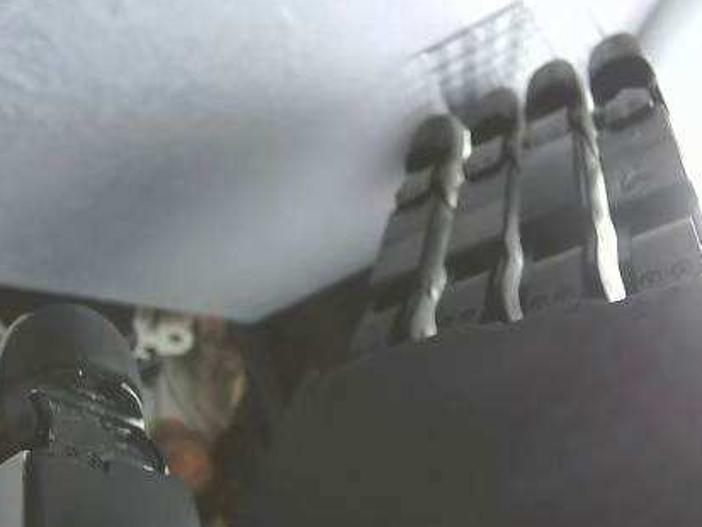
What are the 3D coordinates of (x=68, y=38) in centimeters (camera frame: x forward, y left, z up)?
(26.1, 12.2, 9.9)

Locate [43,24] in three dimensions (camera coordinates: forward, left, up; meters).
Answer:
(0.249, 0.127, 0.100)

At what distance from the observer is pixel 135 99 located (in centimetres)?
31.9

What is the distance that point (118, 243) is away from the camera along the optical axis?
48.5 cm

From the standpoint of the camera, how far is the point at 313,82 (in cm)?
37.6

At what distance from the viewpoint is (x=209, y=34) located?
0.294m

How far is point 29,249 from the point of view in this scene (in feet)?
1.408

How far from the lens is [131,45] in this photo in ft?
0.920

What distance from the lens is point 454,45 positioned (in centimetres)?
40.5

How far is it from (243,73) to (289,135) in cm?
9.7

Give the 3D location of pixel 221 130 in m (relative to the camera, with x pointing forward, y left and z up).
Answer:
(0.387, 0.085, 0.089)

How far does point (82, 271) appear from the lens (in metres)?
0.506

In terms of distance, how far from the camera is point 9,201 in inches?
14.31

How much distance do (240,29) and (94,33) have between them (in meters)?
0.069
